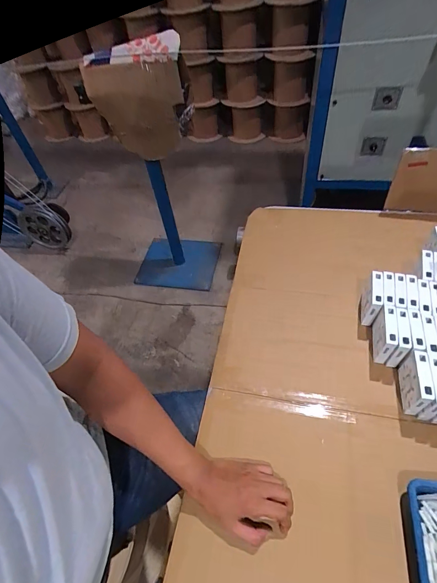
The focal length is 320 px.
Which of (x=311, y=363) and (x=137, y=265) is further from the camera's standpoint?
(x=137, y=265)

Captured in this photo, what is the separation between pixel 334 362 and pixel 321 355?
0.097 feet

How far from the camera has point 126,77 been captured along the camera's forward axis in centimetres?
100.9

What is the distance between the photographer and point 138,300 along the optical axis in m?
1.746

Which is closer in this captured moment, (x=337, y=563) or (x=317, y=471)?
(x=337, y=563)

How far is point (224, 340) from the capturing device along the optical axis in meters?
0.695

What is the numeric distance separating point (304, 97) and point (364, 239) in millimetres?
1837

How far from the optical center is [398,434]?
559mm

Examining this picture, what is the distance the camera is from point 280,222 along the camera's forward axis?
35.90 inches

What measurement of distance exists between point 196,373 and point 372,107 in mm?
1343

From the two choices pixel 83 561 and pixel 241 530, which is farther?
pixel 241 530

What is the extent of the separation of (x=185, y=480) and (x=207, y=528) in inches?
3.71

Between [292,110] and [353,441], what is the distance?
8.214ft

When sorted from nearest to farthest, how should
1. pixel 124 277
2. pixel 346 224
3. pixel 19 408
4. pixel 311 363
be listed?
pixel 19 408 < pixel 311 363 < pixel 346 224 < pixel 124 277

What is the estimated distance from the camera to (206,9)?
6.011 ft

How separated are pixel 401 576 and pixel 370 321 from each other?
411 mm

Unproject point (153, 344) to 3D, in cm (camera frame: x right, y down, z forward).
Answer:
(-32.5, 26.5, 157.4)

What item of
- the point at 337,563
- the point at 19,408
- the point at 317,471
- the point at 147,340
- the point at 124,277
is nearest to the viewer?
the point at 19,408

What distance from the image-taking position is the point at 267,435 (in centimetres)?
59.1

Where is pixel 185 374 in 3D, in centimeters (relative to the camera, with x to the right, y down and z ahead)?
(-15.0, 37.8, 144.2)

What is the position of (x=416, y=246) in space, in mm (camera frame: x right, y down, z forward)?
(465, -106, 744)

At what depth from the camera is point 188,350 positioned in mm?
1500

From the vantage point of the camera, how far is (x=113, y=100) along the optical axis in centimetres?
106.3
